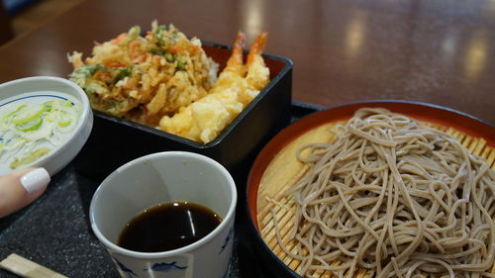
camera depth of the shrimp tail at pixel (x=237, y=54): 20.5 in.
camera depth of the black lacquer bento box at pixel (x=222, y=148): 17.3 in.
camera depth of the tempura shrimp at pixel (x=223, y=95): 18.8 in.
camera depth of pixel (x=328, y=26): 26.7 in.
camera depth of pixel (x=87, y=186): 19.9 in.
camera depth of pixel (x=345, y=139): 19.3 in.
